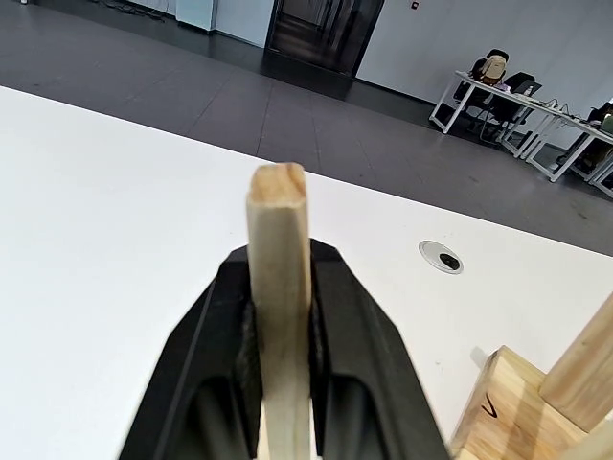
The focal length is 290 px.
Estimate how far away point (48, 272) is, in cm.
22.9
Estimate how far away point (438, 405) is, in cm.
24.3
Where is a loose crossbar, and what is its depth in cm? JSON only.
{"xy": [279, 240], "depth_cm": 6.2}
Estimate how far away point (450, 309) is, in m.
0.337
